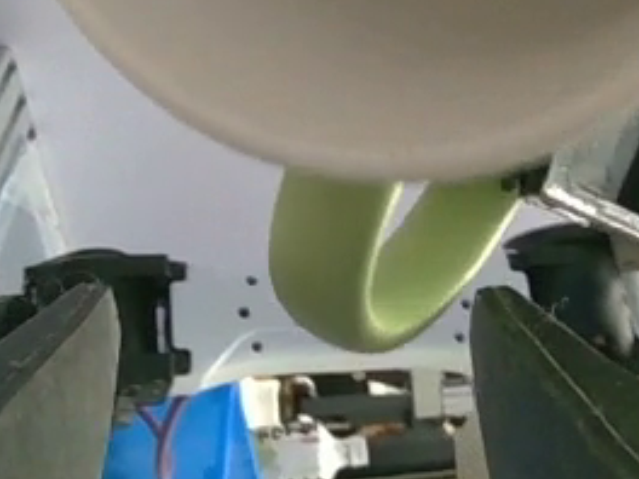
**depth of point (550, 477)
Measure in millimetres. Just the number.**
102

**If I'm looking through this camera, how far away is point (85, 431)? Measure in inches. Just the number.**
5.0

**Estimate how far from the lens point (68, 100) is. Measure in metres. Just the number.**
0.830

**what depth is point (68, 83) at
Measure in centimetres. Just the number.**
82.2

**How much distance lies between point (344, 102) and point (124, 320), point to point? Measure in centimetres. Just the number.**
44.3

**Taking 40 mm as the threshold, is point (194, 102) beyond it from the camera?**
Yes

